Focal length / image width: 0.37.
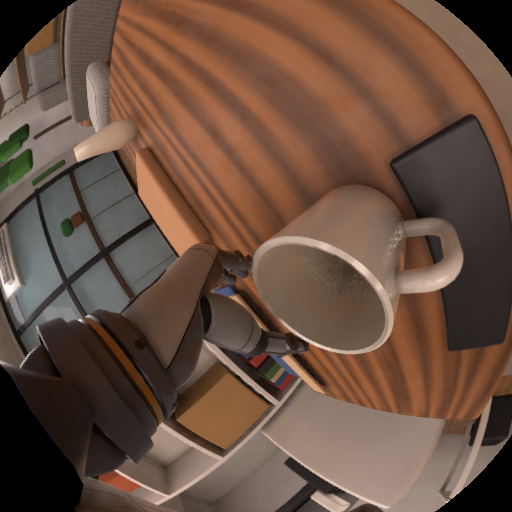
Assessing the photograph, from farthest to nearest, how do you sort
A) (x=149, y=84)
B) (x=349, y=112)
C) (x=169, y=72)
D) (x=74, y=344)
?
(x=149, y=84), (x=169, y=72), (x=349, y=112), (x=74, y=344)

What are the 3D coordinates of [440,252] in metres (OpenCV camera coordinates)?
(0.138, -0.003, 0.093)

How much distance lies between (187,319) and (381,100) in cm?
17.4

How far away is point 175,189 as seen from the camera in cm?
32.6

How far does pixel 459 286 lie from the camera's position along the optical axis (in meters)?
0.087

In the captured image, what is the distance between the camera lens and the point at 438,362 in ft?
0.449

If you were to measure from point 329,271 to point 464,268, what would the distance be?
0.126m

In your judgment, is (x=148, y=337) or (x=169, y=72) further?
(x=169, y=72)

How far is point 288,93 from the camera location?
11.2cm

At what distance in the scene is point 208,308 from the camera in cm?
9.4

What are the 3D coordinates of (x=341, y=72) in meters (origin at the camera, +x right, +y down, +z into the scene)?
(0.060, -0.128, 0.076)

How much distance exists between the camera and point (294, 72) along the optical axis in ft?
0.313

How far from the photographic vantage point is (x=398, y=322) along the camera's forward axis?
0.165 meters

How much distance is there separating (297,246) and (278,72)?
0.152 m

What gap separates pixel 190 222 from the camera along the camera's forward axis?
0.326 meters

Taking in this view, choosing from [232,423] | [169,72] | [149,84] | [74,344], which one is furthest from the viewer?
[232,423]

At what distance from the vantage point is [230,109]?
0.509ft

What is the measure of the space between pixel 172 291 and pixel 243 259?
0.348ft

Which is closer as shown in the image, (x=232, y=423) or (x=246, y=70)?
(x=246, y=70)

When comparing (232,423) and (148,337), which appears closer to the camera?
(148,337)

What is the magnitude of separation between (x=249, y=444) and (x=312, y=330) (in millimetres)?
3362

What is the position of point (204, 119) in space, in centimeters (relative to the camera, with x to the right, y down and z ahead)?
(-6.4, -16.9, 18.5)

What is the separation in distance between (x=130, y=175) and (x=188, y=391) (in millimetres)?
2682
